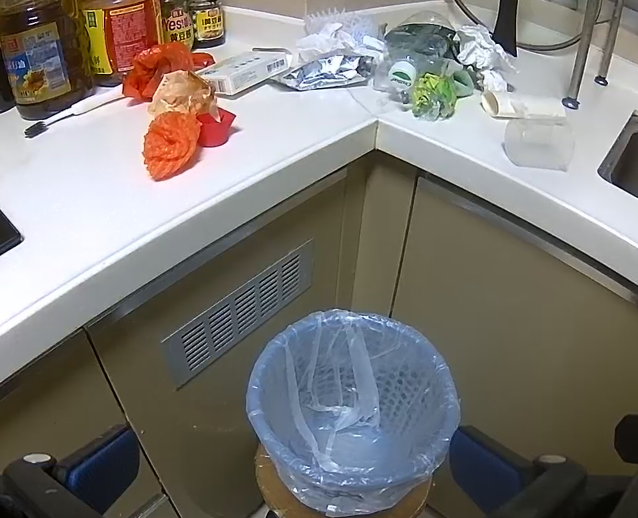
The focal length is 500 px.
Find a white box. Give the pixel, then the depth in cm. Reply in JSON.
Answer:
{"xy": [244, 70], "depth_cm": 58.9}

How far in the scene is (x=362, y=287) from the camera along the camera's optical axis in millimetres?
751

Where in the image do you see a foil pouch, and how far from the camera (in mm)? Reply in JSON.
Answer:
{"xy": [323, 70], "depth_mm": 612}

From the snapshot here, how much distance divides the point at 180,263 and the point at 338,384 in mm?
334

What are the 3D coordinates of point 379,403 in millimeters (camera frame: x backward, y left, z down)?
(-689, -89, 204)

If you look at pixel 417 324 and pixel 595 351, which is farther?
pixel 417 324

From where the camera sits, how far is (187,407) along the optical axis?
0.563 m

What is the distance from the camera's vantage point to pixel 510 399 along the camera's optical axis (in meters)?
0.629

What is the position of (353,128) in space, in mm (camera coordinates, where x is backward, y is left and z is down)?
(-531, -38, -143)

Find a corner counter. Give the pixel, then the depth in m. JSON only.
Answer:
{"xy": [74, 200], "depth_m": 0.420}

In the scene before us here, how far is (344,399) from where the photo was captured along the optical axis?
0.701 m

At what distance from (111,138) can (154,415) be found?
315 millimetres

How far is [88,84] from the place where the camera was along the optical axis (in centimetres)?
60.4

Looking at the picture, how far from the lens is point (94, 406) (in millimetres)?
432

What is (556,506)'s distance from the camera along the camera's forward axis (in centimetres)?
7.0

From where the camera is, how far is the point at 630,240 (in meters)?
0.405

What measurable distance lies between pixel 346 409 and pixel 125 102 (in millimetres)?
529

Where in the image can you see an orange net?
(170, 144)

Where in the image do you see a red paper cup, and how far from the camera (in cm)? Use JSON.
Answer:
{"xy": [217, 126], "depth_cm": 48.6}

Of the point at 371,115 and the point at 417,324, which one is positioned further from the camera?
the point at 417,324

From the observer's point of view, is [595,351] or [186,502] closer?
[595,351]

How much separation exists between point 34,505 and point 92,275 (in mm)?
307

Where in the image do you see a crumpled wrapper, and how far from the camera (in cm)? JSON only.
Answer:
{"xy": [181, 90], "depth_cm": 50.4}
